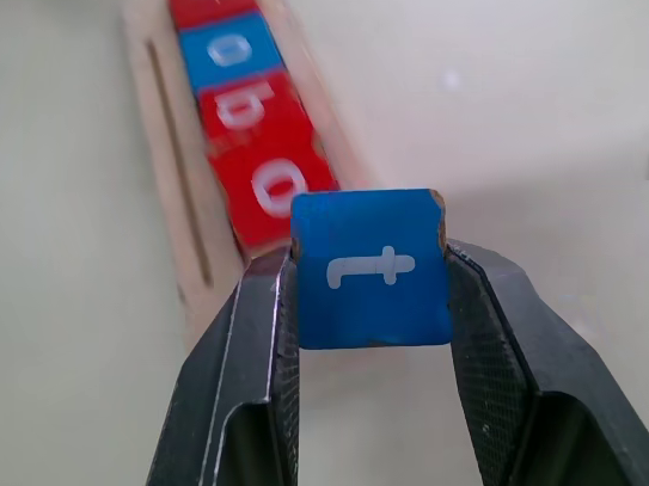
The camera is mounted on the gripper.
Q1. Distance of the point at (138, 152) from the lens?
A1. Its depth is about 0.159 metres.

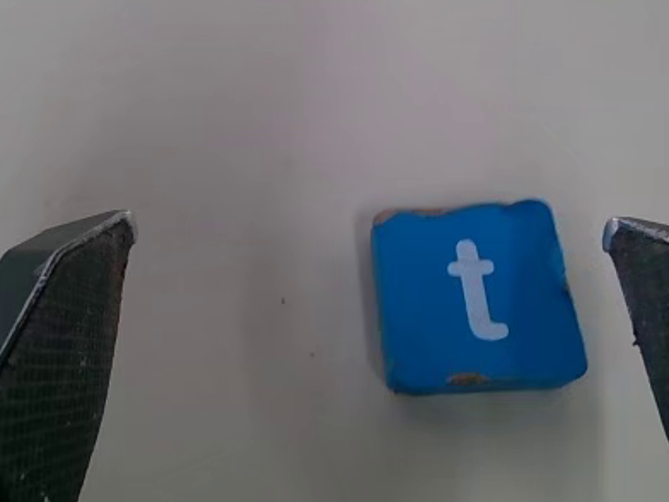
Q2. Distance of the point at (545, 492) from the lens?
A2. Its depth is about 0.116 metres.

